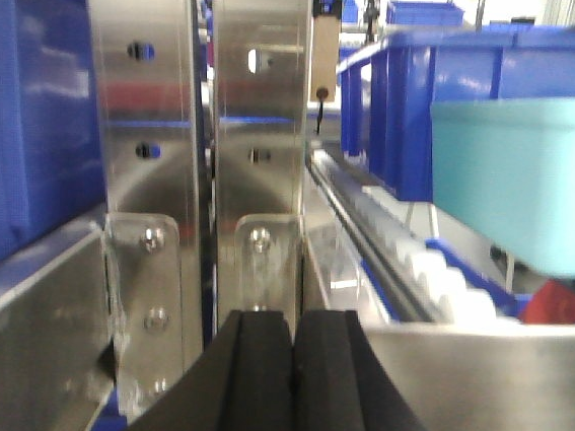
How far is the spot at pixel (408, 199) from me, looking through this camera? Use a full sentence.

The camera is separated from the spot at pixel (408, 199) by 21.5 inches.

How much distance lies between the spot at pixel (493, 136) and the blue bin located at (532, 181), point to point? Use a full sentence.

The direct distance between the spot at pixel (493, 136) and the blue bin located at (532, 181) works out to 2.3 inches.

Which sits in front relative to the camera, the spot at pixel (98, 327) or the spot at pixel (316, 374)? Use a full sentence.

Of the spot at pixel (98, 327) and the spot at pixel (316, 374), nearest the camera position is the spot at pixel (316, 374).

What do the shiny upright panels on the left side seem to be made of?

They seem to be made of metal, such as stainless steel.

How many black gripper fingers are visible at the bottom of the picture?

Two.

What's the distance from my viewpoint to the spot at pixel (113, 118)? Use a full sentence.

The spot at pixel (113, 118) lies at roughly 9.2 inches from the camera.

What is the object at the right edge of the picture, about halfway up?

It is a light teal bin or tub.

